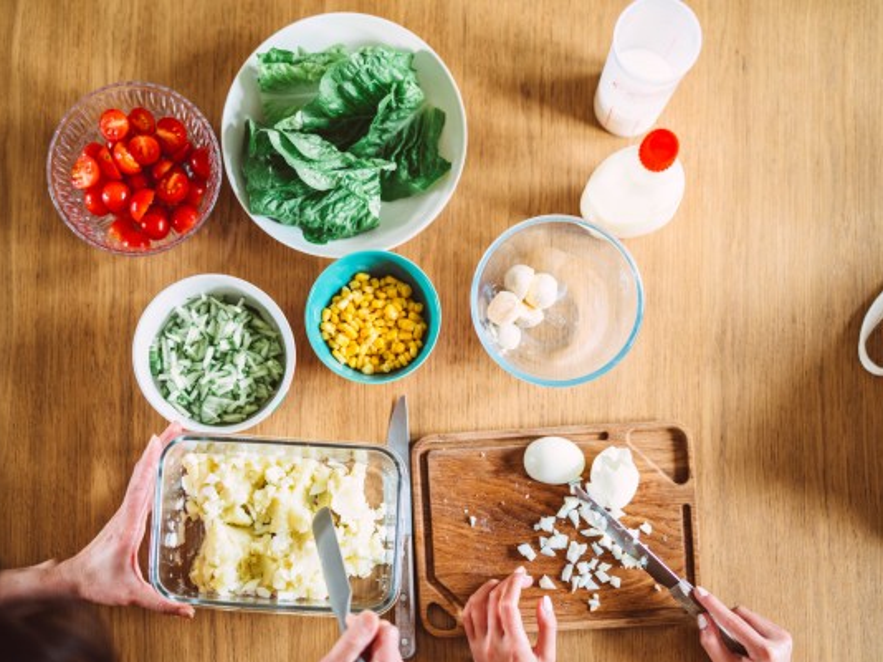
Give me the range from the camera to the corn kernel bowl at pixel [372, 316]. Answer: The depth is 88.4 centimetres.
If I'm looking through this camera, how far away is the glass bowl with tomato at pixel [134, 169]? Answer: Estimated at 88.4 centimetres.
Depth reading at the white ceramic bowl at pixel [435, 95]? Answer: Looks like 89.8 centimetres.
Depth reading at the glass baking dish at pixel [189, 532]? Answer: 89.2 centimetres.
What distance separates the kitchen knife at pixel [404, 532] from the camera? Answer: Looks like 89.7 centimetres.
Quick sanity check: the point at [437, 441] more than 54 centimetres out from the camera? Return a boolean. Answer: True
